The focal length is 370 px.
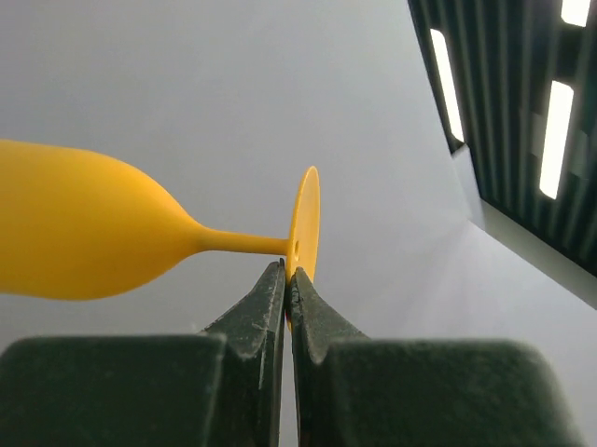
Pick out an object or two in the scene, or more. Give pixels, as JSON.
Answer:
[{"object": "yellow wine glass", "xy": [84, 233]}]

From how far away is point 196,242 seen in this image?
15.5 cm

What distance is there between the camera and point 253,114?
1.761 ft

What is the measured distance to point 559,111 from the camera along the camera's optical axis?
2.002 m

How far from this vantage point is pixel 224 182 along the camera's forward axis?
0.583 metres

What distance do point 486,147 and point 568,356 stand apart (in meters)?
2.266

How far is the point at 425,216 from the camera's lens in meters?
0.974

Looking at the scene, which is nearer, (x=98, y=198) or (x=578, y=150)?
(x=98, y=198)

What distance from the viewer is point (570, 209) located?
2293 millimetres

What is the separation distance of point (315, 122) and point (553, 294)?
706mm

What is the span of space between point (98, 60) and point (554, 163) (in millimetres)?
2571

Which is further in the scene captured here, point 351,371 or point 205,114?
point 205,114

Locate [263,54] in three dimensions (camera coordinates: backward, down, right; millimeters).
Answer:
(-490, -231, -38)

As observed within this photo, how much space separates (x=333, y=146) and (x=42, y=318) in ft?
1.795

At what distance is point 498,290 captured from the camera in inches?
35.86

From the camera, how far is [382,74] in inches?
24.01

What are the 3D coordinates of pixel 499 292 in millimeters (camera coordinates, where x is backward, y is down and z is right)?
(-908, 168, 520)

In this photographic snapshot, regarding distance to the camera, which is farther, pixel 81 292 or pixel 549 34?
pixel 549 34
